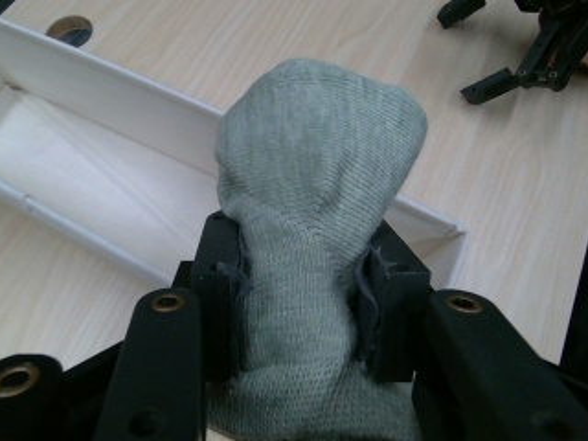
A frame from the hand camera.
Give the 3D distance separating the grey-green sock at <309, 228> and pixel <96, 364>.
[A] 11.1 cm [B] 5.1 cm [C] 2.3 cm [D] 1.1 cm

B

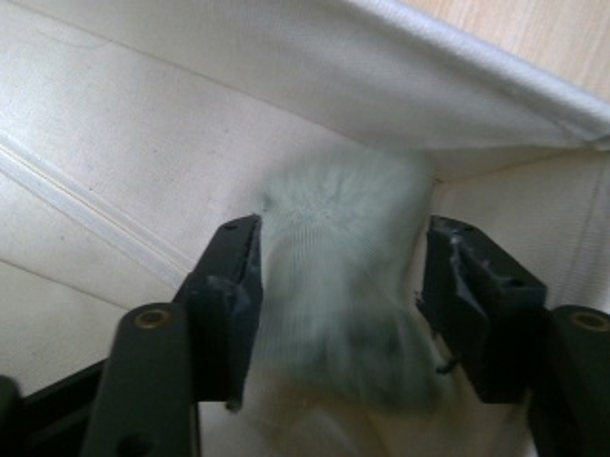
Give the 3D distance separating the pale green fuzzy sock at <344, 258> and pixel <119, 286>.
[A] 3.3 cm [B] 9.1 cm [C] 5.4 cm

B

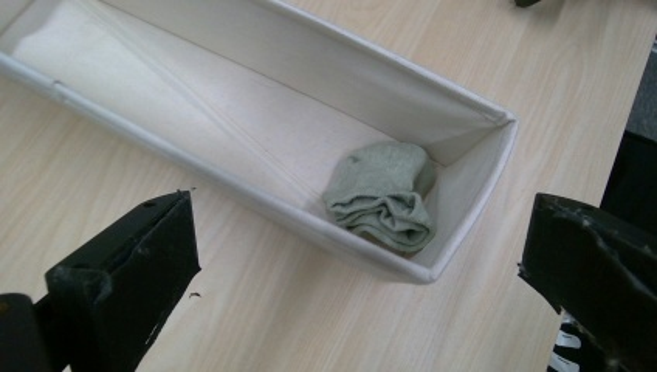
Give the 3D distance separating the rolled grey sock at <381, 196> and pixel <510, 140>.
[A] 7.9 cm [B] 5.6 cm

A

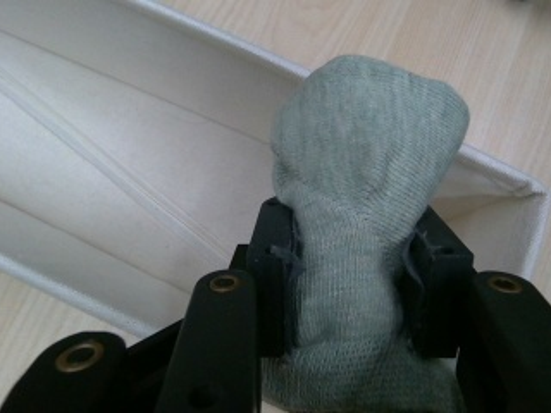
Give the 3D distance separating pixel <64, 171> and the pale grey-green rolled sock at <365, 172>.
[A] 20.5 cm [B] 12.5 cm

A

